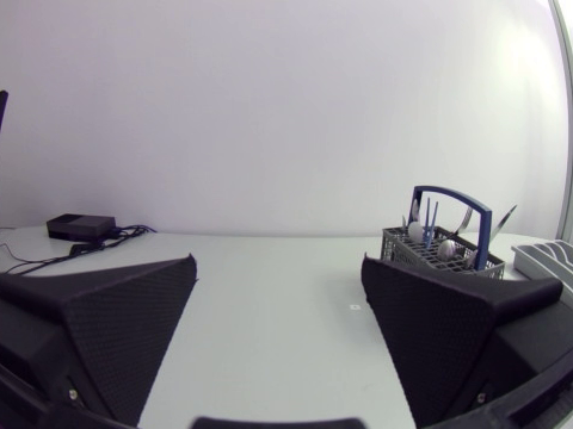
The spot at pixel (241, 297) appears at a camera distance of 19.3 inches.
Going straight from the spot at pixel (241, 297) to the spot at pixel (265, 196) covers 14.7 inches.
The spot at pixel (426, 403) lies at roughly 2.2 inches from the camera.
